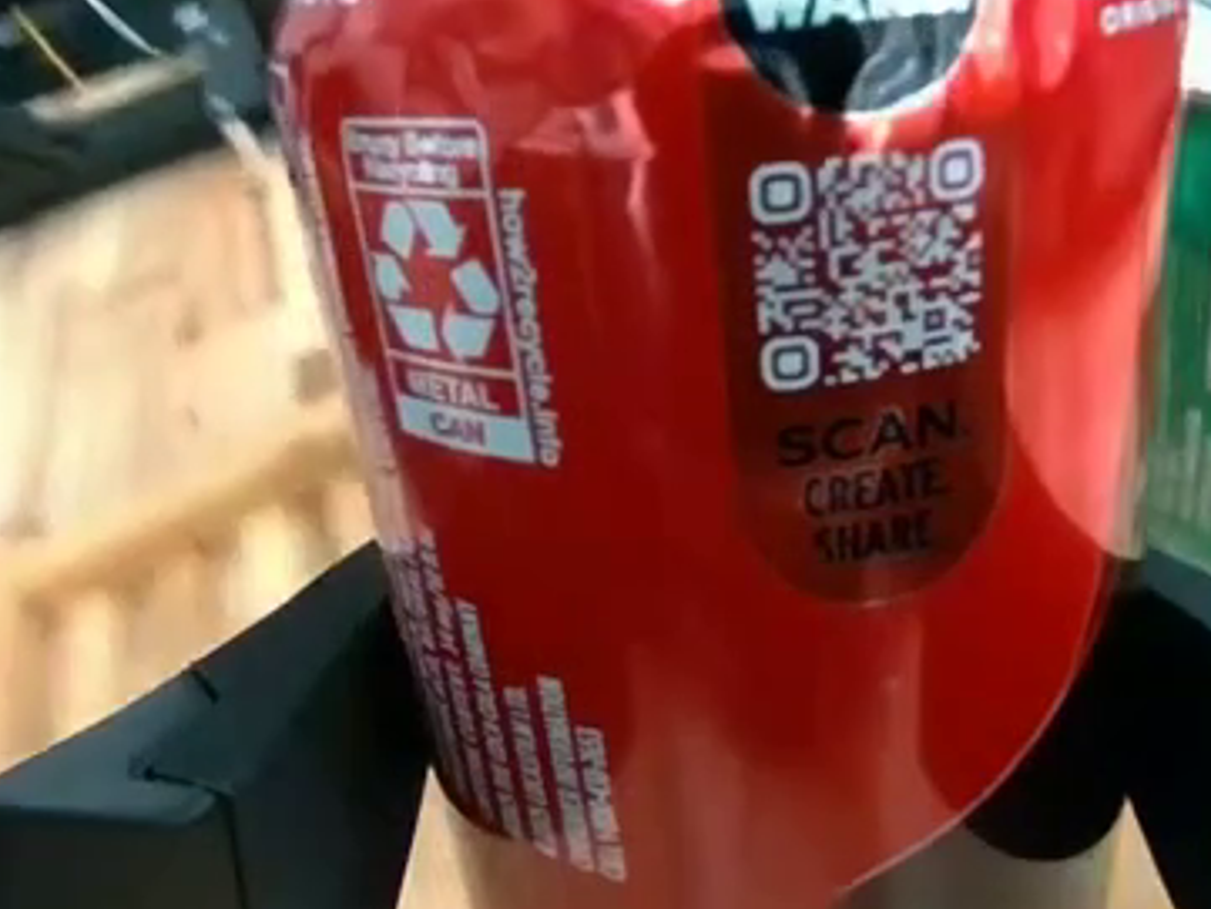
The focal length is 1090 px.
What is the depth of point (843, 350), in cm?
6.5
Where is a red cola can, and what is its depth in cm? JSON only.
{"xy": [726, 38], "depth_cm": 5.9}
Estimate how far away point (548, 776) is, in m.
0.078
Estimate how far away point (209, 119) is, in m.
0.539
